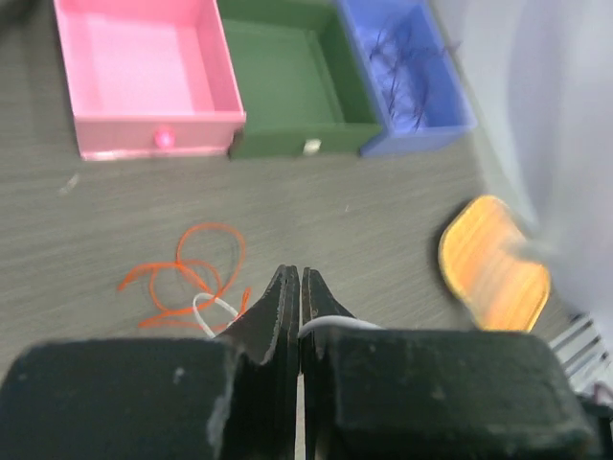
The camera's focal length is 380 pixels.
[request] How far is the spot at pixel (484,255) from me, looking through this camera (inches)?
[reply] 22.7
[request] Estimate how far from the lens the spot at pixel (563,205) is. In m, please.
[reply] 0.654
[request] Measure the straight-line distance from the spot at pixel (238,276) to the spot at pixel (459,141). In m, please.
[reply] 0.459
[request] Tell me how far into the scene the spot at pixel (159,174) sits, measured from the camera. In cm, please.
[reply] 39.2
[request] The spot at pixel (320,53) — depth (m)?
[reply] 0.543
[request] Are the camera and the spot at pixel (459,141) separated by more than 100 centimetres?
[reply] No.
